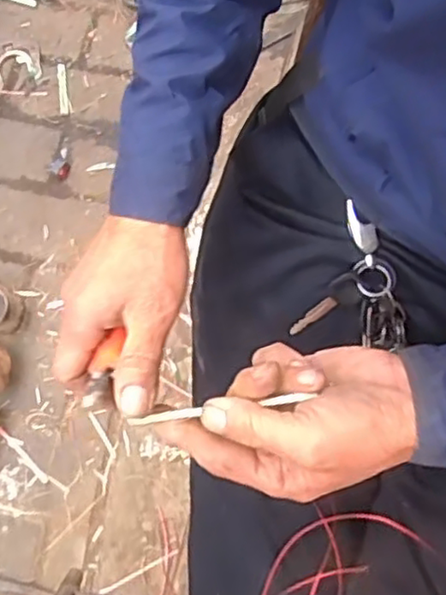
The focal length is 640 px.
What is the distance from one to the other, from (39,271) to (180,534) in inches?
18.94

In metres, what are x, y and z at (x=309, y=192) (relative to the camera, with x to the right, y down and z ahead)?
(0.066, -0.085, 0.501)

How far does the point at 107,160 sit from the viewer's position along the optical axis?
1125mm

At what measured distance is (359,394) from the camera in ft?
1.252

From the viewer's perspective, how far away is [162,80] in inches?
15.19

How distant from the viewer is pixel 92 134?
1.133m

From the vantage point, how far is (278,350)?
1.391 ft

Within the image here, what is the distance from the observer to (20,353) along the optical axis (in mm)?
1091

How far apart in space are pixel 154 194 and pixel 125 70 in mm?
856

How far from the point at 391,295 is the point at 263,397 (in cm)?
16.6

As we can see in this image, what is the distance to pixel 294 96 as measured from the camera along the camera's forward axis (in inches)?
19.29

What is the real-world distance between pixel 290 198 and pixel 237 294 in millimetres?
91

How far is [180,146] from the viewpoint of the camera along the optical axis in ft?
1.279

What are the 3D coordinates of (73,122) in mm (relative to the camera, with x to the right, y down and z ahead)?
(-280, -328, 1141)

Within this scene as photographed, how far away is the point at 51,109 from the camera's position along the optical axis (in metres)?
1.141

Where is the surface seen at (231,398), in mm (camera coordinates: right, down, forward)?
(3, 54, 392)
